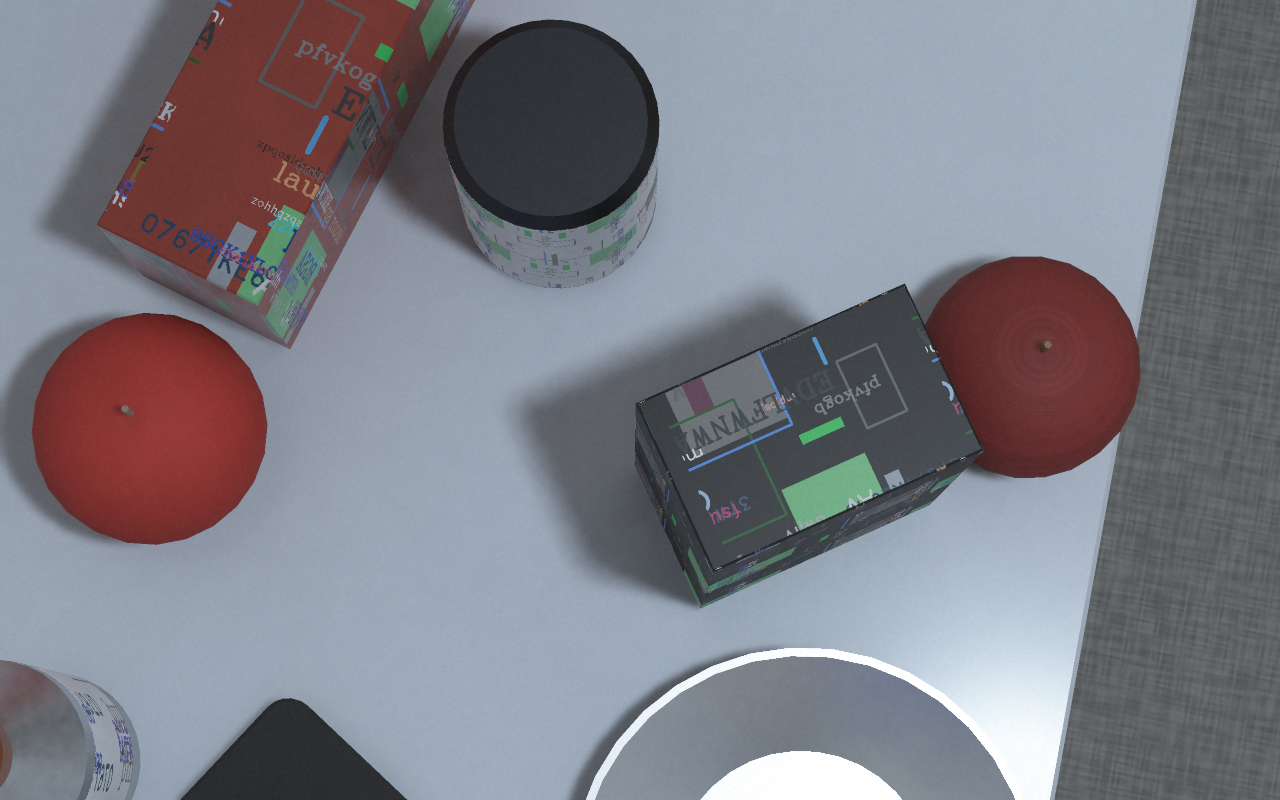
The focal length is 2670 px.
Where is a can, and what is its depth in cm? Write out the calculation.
Location: (554, 151)
Edge pixels: (446, 153), (657, 153)
Span in pixels = 657 − 446 = 211 px
True span ≈ 7.2 cm
Depth = focal length × true span / span in pixels = 2670 × 7.2 / 211 = 91.1 cm
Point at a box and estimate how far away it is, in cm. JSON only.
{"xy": [802, 445], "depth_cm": 84.4}
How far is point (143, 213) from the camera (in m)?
0.921
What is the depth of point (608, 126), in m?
0.906
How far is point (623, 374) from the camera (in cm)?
100.5
